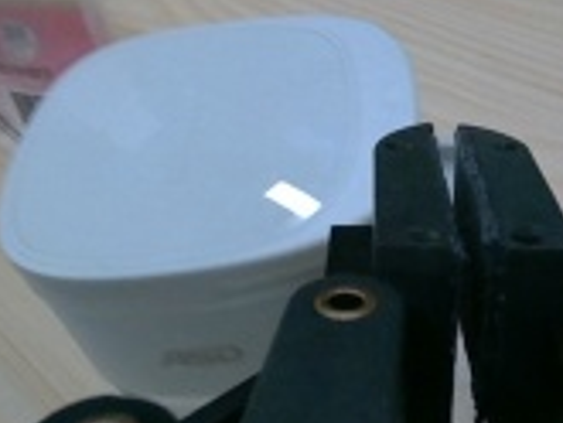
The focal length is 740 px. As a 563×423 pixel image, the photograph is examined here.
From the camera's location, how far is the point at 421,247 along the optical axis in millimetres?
78

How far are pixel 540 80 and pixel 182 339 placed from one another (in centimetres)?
21.9

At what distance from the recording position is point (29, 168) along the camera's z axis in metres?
0.166

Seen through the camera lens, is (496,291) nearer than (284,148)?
Yes

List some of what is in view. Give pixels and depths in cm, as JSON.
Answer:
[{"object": "container", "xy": [203, 155], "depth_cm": 15.7}]

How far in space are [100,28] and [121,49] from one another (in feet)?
0.323

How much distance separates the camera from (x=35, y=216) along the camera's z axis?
0.515ft

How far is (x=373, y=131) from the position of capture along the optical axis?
0.147 m

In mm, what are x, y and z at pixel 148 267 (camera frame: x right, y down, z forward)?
(-24, 10, 142)

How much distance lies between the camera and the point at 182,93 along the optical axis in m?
0.171

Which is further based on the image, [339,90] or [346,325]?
[339,90]

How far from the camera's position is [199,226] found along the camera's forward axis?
14.5cm

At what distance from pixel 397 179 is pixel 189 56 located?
9.8cm

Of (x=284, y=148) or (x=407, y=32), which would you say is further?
(x=407, y=32)

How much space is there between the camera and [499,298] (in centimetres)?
7.7

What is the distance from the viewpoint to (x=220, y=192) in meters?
0.149

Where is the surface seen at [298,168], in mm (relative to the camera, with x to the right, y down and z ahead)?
(4, -9, 147)

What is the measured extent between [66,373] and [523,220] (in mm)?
220
